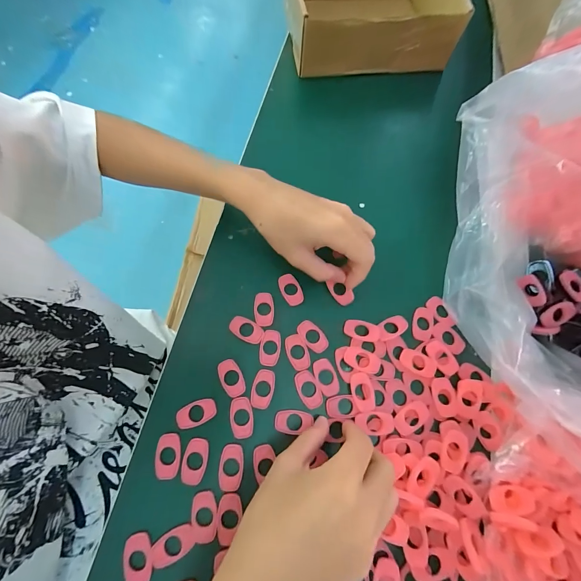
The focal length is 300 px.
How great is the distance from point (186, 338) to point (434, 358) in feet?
0.748

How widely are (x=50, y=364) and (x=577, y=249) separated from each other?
1.767 ft

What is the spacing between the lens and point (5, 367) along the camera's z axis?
0.271 meters

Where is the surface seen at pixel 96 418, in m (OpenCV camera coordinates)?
(-0.211, 0.140, 0.326)

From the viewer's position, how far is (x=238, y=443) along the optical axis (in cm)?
24.8

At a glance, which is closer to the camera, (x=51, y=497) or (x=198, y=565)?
(x=198, y=565)

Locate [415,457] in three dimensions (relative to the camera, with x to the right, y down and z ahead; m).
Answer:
(0.100, 0.133, 0.239)

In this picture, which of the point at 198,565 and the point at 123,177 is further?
the point at 123,177

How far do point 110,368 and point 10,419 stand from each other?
89 mm

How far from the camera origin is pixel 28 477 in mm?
265

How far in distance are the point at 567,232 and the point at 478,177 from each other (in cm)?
11.9

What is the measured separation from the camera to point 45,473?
0.275 m

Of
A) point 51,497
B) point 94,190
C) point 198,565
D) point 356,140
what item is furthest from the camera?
point 356,140

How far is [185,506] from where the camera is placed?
0.234 metres

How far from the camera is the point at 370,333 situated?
27.8 cm

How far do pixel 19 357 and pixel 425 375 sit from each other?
0.372 m

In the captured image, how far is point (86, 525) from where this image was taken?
32.7cm

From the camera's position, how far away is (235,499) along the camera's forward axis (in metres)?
0.234

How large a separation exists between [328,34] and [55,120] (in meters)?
0.313

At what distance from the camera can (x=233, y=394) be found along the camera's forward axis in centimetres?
25.9

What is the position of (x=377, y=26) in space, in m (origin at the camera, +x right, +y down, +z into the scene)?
(0.102, -0.308, 0.349)

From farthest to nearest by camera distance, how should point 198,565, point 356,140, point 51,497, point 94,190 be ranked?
point 356,140, point 94,190, point 51,497, point 198,565
